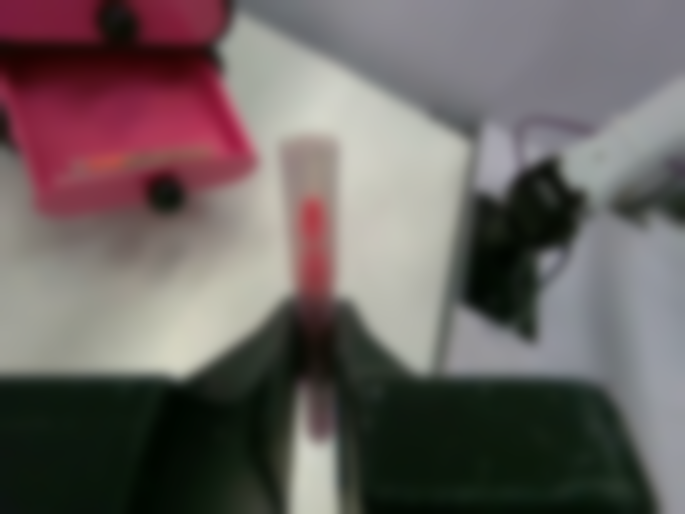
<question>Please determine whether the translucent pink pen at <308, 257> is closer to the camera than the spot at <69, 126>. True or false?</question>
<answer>True</answer>
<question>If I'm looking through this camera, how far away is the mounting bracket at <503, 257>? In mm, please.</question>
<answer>527 millimetres</answer>
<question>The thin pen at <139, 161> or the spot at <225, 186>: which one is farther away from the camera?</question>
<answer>The spot at <225, 186></answer>
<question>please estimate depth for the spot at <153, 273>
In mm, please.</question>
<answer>383 millimetres</answer>
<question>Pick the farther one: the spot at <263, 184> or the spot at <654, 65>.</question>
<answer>The spot at <654, 65></answer>
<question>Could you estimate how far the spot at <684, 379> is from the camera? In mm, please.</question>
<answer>577 millimetres</answer>
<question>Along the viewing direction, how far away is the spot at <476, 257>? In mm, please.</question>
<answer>536 millimetres</answer>
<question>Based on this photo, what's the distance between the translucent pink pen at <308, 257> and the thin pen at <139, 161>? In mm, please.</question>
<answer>306 millimetres</answer>
